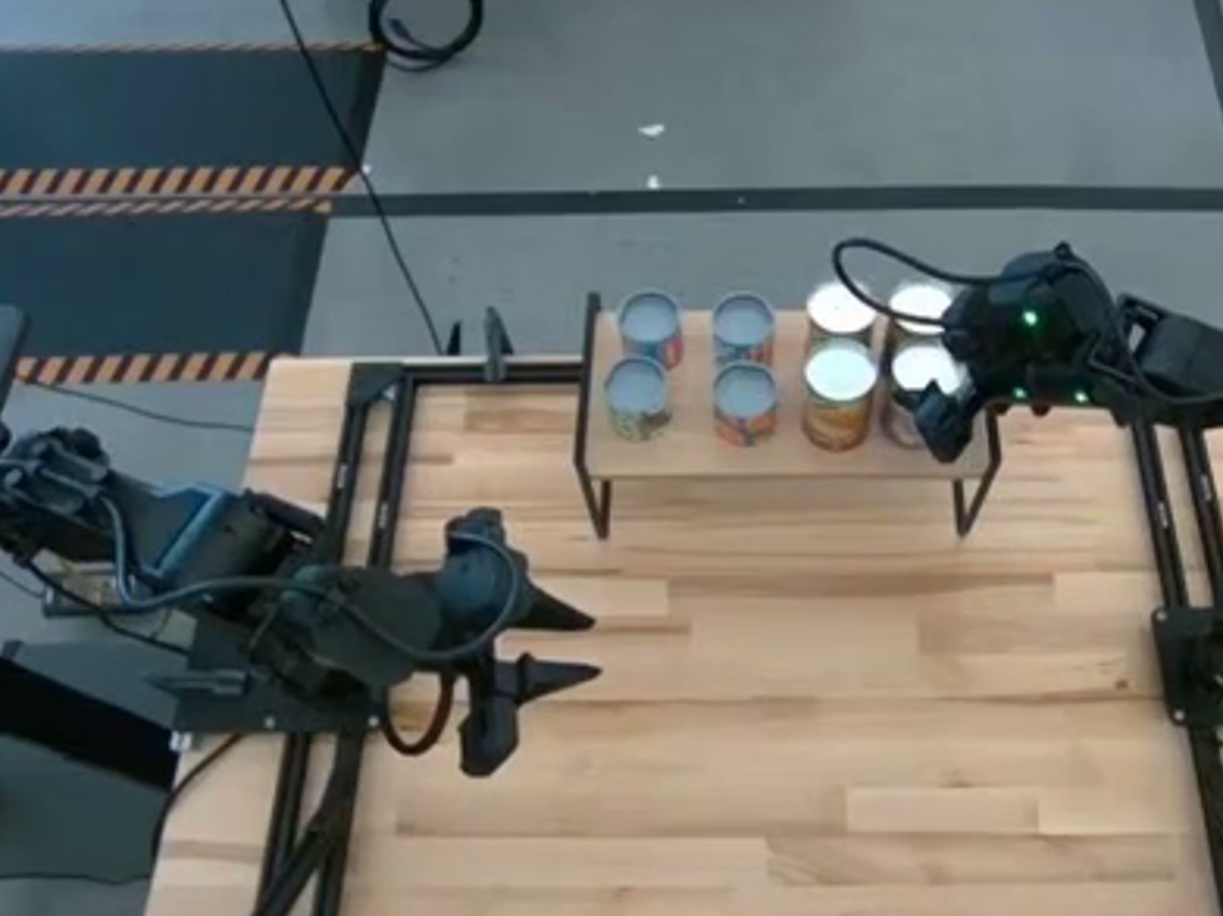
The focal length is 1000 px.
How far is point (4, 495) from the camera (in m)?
0.63
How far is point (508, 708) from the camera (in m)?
0.61
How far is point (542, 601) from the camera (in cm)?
69.8
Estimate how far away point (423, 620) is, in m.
0.62
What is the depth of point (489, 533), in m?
0.62
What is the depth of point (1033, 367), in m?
0.80
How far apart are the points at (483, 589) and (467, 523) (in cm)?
5.1
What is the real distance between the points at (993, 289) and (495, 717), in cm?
51.0
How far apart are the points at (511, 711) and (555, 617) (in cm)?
10.9
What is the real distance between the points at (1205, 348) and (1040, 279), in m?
0.13
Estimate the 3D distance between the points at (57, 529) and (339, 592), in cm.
33.8
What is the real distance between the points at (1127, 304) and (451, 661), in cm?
54.9
